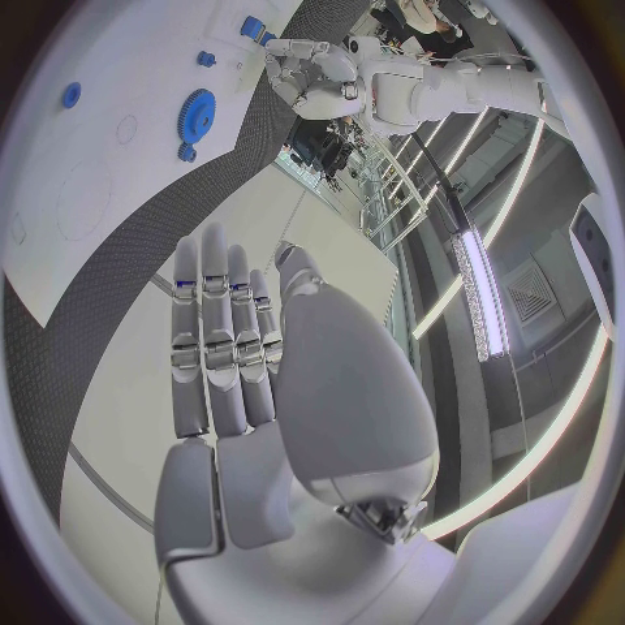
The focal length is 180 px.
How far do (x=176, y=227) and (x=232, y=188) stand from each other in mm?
196

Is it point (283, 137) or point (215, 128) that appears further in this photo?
point (283, 137)

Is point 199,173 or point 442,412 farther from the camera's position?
point 442,412

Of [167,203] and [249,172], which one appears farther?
[249,172]

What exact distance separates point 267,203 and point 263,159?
0.64 meters

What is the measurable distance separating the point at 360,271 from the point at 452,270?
5.730ft

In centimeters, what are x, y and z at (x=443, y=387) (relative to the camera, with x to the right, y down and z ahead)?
(167.1, 73.4, 168.6)

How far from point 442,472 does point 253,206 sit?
268.1cm

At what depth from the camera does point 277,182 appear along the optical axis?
106.3cm

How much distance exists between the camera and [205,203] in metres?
0.29

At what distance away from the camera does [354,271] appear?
1192 millimetres

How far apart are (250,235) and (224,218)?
0.657 feet

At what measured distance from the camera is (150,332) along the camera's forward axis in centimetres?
77.5

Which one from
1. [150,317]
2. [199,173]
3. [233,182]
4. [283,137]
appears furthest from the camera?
[150,317]

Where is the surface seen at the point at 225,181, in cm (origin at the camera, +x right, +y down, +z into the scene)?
(-17.5, -22.9, 32.0)

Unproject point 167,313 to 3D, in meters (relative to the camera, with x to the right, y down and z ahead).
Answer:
(-0.798, 0.004, 0.824)

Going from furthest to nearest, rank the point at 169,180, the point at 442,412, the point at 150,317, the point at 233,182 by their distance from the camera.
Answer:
the point at 442,412
the point at 150,317
the point at 233,182
the point at 169,180

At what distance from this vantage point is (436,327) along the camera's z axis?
2026 millimetres

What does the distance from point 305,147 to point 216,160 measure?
157.5 centimetres

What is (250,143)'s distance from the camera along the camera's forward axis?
31.2 centimetres

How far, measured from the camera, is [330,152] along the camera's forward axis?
140.6 centimetres

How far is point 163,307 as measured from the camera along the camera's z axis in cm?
81.8

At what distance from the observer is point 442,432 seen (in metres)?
1.48
